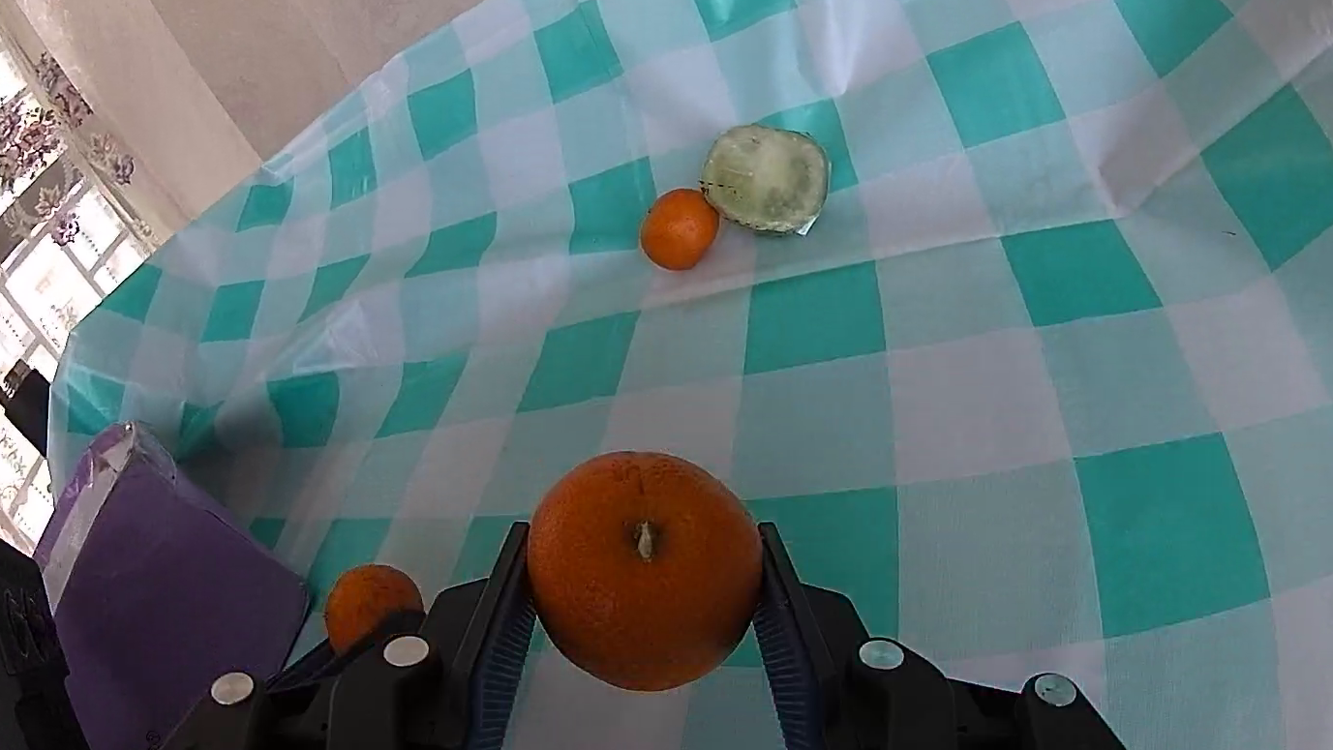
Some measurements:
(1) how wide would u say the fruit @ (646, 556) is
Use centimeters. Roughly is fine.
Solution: Probably around 4 cm.
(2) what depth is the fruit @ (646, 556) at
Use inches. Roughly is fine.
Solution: Close to 4 in.
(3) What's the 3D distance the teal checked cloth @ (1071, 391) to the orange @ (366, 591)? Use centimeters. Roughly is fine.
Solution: About 24 cm, straight-line.
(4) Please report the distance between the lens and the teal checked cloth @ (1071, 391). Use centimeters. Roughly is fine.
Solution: 16 cm.
